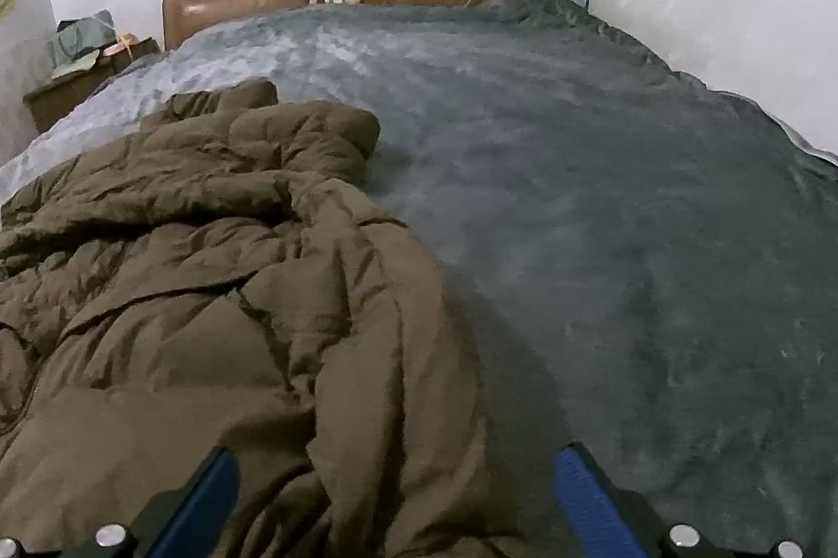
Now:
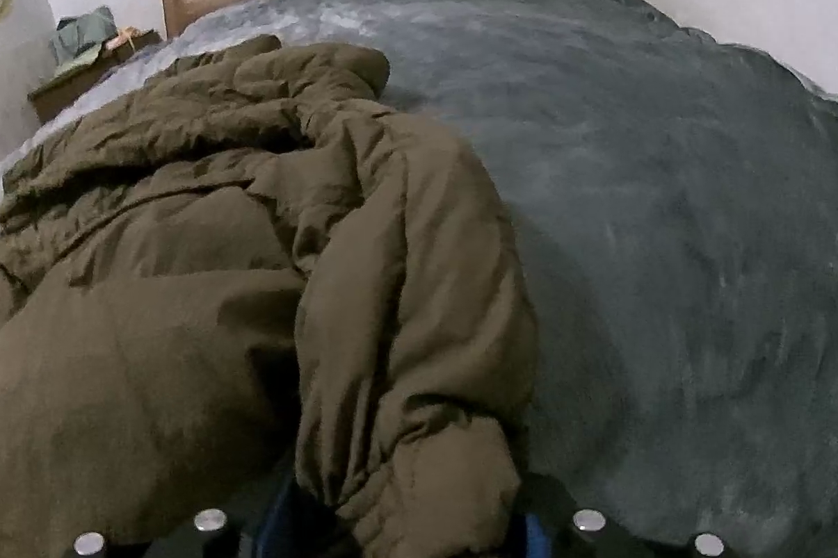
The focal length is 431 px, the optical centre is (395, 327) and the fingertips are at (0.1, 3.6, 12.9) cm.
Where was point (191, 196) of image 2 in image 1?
[194, 299]
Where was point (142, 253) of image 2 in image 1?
[156, 364]
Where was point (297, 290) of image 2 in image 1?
[300, 419]
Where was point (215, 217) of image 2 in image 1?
[219, 336]
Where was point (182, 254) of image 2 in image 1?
[193, 368]
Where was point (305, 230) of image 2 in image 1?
[300, 357]
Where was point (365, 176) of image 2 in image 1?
[354, 303]
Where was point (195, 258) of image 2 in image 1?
[203, 372]
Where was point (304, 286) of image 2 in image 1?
[307, 416]
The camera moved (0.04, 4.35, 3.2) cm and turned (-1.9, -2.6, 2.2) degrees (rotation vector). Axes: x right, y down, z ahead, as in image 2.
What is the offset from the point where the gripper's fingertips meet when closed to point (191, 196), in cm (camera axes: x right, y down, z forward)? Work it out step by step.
Same point in image 1: (194, 299)
Lens distortion: too large to triangulate
Depth: about 17.9 cm
Right of the camera: about -9.5 cm
Down from the camera: about -6.2 cm
Offset = (right, down, depth) - fingertips = (-9.5, -6.2, 17.9) - (0.1, 3.6, 12.9) = (-9.6, -9.8, 5.0) cm
Would the fingertips close on that exact spot? no
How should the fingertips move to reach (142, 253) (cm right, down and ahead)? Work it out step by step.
Same point in image 1: (156, 364)
Lens distortion: too large to triangulate
Depth: about 14.8 cm
Right of the camera: about -10.0 cm
Down from the camera: about -2.9 cm
Offset = (right, down, depth) - fingertips = (-10.0, -2.9, 14.8) - (0.1, 3.6, 12.9) = (-10.1, -6.5, 1.9) cm
Would the fingertips close on that exact spot? no
